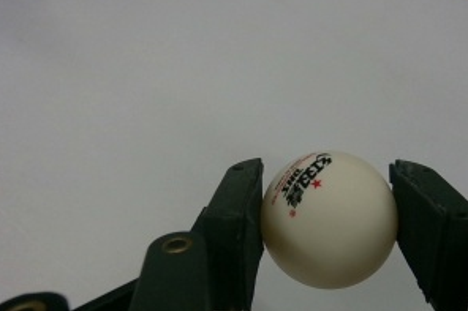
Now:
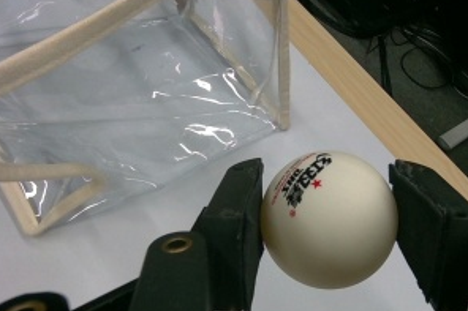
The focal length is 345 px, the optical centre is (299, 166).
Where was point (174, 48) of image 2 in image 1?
out of view
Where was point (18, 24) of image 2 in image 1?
out of view
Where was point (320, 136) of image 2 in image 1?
out of view
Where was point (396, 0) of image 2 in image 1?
out of view
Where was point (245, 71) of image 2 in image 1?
out of view
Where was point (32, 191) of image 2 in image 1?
out of view
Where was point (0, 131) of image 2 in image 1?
out of view
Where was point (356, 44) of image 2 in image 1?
out of view
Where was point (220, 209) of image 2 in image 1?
on the gripper
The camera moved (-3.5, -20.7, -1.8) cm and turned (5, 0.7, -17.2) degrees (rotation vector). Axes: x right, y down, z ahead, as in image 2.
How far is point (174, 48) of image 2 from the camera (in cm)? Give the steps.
Same point in image 1: out of view, so can't triangulate
Depth by eye ≈ 39.4 cm
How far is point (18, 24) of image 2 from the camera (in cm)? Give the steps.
Same point in image 1: out of view, so can't triangulate
Depth by eye ≈ 34.6 cm
